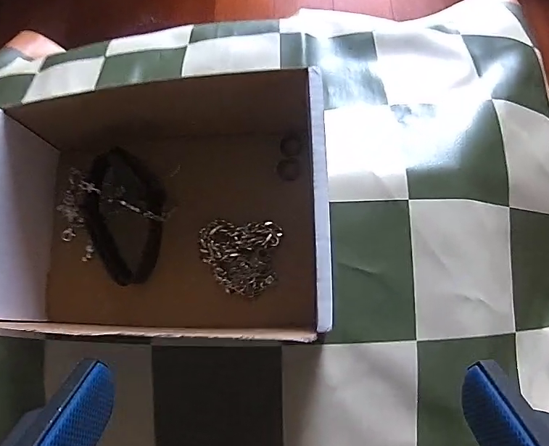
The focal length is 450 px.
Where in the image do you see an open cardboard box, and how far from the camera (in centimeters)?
[11,218], 22.4 centimeters

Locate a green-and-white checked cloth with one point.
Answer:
[435, 254]

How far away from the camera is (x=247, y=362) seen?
239 mm

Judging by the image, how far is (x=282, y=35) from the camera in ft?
1.085

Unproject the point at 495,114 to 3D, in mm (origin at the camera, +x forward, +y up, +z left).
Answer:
(276, 76, -152)

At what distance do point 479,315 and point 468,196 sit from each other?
72 mm

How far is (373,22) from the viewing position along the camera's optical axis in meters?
0.335

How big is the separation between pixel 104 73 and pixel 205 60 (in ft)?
0.286

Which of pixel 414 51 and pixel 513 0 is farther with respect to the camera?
pixel 513 0

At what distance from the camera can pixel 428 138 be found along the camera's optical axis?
270 mm

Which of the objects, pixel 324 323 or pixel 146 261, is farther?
pixel 146 261

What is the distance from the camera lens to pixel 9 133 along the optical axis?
21.9 centimetres

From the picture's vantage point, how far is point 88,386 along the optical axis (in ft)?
0.340

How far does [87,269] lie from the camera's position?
0.257 metres

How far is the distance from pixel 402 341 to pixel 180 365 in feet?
0.411

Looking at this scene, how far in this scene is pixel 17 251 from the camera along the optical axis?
22.9 centimetres

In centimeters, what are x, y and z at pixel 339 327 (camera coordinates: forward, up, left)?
(23.8, -5.7, -3.5)

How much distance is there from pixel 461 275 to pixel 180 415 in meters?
0.180

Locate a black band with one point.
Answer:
(127, 218)
